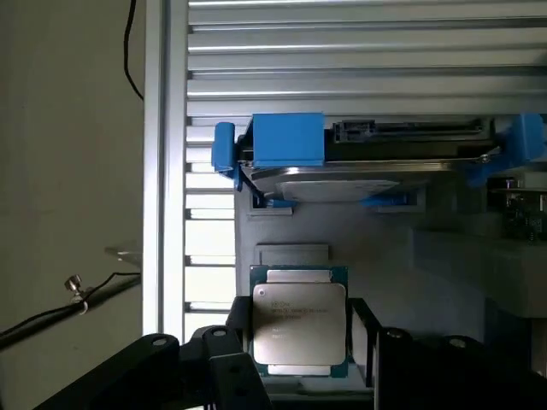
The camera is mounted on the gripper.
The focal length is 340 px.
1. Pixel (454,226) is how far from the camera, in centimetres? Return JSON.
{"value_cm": 26.6}
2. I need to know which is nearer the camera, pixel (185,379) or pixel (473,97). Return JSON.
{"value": "pixel (185,379)"}
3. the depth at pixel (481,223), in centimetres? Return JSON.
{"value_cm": 26.0}
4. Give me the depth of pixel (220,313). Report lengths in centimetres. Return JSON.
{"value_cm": 28.1}
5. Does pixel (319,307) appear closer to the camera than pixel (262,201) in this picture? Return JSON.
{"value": true}
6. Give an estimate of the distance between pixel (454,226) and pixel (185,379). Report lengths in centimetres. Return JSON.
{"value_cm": 24.1}
